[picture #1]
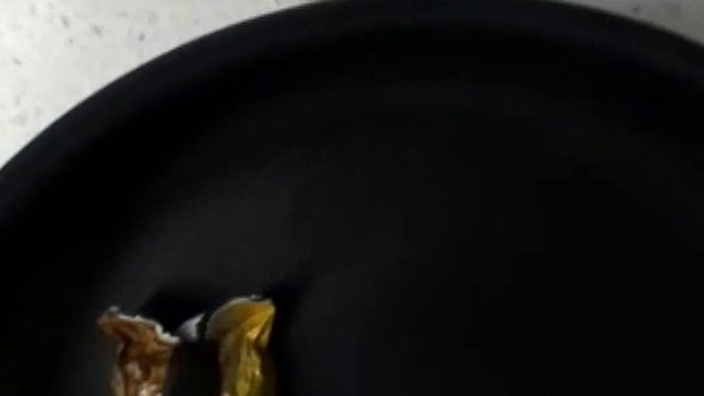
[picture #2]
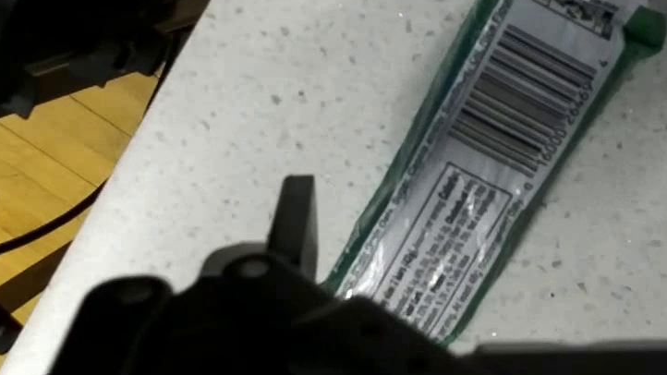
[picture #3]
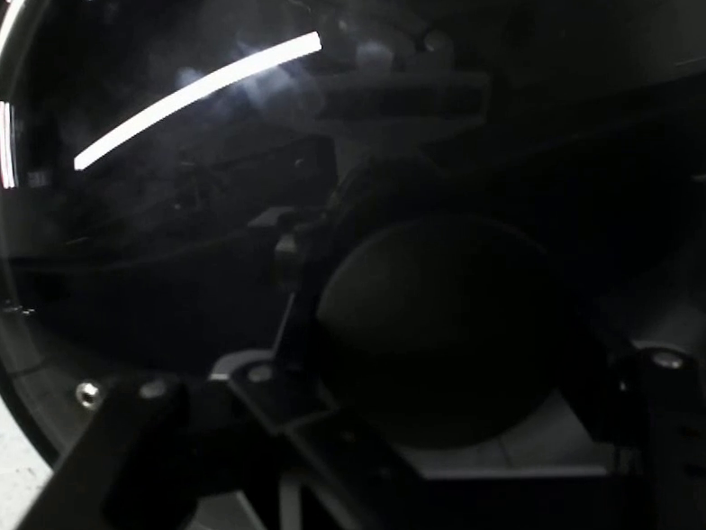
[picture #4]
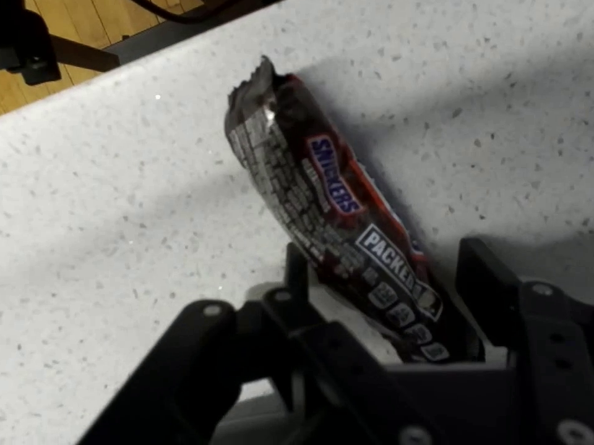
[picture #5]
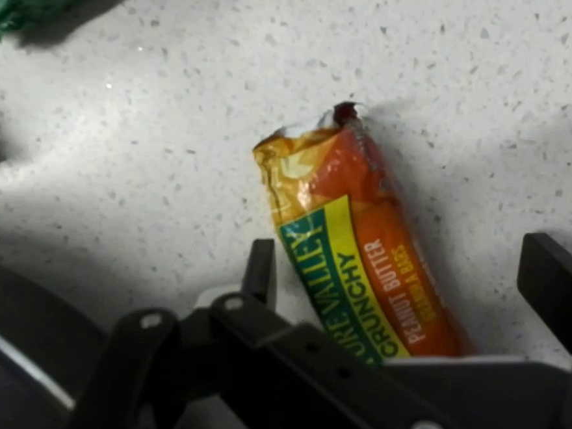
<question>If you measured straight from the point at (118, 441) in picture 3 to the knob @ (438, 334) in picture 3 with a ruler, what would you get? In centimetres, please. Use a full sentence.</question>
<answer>In the real scene, the point at (118, 441) in picture 3 and the knob @ (438, 334) in picture 3 are separated by 7 centimeters, point to point.</answer>
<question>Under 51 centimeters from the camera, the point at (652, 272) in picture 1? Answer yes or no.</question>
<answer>yes</answer>
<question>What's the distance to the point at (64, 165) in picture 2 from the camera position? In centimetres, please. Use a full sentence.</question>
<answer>From the lens, the point at (64, 165) in picture 2 is about 121 centimeters away.</answer>
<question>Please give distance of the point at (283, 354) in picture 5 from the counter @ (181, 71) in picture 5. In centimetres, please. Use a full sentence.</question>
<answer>From the point at (283, 354) in picture 5 to the counter @ (181, 71) in picture 5 it is 12 centimeters.</answer>
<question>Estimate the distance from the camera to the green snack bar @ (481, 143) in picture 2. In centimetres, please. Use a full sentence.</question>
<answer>Looking through the camera, the green snack bar @ (481, 143) in picture 2 is about 17 centimeters away.</answer>
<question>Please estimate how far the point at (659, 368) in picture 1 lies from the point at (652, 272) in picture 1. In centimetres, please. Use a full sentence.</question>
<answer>distance from the point at (659, 368) in picture 1 to the point at (652, 272) in picture 1 is roughly 3 centimeters</answer>
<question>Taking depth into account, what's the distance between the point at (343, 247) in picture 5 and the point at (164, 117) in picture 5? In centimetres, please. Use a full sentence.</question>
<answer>As the crow flies, the point at (343, 247) in picture 5 to the point at (164, 117) in picture 5 is 8 centimeters.</answer>
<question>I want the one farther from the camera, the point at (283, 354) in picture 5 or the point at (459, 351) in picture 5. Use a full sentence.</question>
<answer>In terms of distance to the camera, between the point at (283, 354) in picture 5 and the point at (459, 351) in picture 5 the larger belongs to the point at (459, 351) in picture 5.</answer>
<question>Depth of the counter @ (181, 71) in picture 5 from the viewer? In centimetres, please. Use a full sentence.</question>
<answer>The camera sees the counter @ (181, 71) in picture 5 at a depth of 17 centimeters.</answer>
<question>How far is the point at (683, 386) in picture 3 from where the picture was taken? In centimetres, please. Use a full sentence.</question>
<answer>The distance from the camera to the point at (683, 386) in picture 3 is 11 centimeters.</answer>
